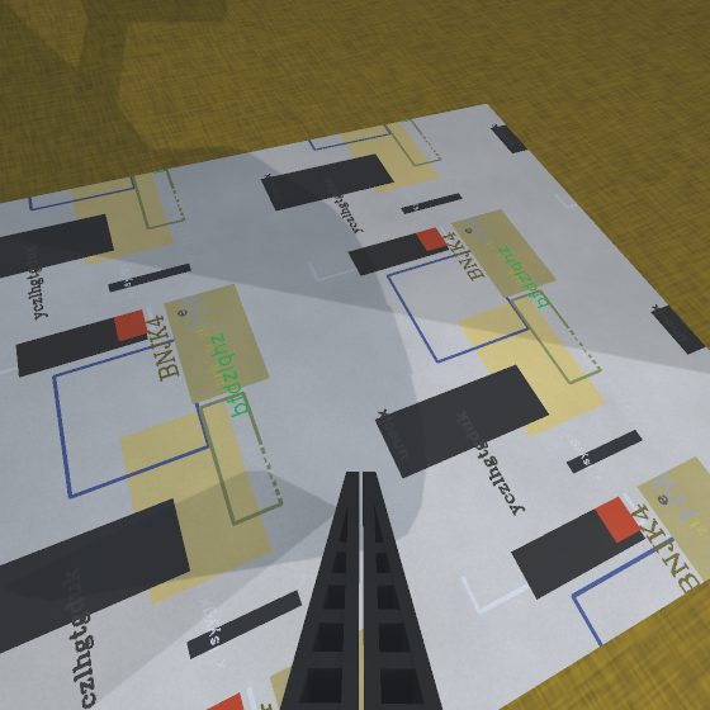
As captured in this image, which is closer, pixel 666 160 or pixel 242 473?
pixel 242 473

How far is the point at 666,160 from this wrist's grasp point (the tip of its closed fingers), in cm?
22.0

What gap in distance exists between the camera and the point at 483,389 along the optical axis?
146 mm

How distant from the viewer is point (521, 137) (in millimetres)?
215

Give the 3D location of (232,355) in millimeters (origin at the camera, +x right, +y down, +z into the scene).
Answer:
(-40, 0, 146)

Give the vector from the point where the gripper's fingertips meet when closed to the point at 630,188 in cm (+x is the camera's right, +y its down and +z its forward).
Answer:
(12.4, -11.2, 8.5)

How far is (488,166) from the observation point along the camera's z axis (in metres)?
0.202

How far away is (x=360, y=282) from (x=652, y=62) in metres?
0.242

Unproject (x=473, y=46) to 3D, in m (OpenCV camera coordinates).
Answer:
(0.067, -0.175, 0.253)

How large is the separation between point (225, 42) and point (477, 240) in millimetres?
177

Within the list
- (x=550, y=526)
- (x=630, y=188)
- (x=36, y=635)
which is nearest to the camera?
(x=36, y=635)

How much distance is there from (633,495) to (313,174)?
16.7cm

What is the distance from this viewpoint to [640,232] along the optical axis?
0.619ft

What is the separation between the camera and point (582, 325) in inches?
6.39

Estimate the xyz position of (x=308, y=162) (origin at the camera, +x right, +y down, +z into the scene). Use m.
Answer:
(-0.020, -0.084, 0.194)

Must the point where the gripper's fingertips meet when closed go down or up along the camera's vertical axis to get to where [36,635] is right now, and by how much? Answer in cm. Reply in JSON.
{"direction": "down", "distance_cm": 3.1}

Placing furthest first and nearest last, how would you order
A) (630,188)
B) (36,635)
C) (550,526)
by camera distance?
(630,188) → (550,526) → (36,635)

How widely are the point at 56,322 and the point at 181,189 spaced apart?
7.2 cm

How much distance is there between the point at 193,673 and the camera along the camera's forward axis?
104mm

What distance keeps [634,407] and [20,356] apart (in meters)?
0.198

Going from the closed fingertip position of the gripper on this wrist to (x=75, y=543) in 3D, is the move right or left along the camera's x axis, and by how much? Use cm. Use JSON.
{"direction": "left", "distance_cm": 7.4}

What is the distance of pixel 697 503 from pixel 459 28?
272 mm

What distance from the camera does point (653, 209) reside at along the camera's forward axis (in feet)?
0.644

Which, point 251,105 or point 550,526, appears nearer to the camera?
point 550,526

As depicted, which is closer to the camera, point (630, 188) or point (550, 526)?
point (550, 526)

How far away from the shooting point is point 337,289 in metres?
0.162

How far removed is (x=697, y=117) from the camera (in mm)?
235
